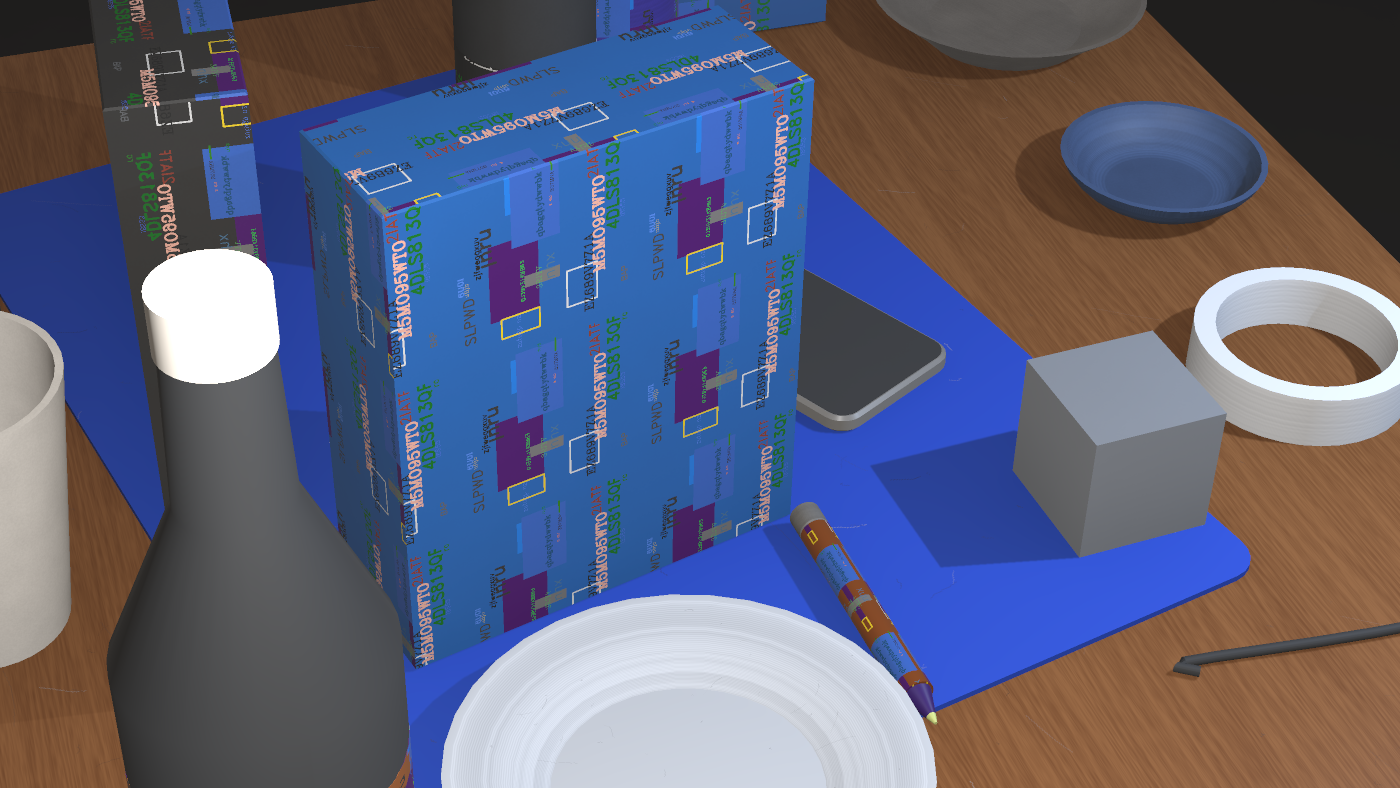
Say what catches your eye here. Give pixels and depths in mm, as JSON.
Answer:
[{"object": "bottle", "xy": [247, 574], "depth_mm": 587}]

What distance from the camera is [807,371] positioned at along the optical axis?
3.319ft

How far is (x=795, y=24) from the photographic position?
49.45 inches

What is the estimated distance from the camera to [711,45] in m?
0.844

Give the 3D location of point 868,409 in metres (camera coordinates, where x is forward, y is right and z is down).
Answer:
(0.994, 0.070, 0.006)

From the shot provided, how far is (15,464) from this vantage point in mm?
822

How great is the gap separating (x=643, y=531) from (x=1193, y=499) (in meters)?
0.217

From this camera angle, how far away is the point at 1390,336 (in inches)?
40.36

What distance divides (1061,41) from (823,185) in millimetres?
188

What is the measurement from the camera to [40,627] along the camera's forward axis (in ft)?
2.889

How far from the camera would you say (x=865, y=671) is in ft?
2.830

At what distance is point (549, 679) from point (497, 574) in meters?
0.044

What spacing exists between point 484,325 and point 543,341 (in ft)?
0.089

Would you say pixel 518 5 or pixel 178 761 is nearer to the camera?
pixel 178 761

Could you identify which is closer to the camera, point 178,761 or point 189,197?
point 178,761

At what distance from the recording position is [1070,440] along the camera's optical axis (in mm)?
920

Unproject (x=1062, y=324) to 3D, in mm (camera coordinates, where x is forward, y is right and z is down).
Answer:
(1059, 159, -31)

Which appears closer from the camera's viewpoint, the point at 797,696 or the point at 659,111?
the point at 659,111
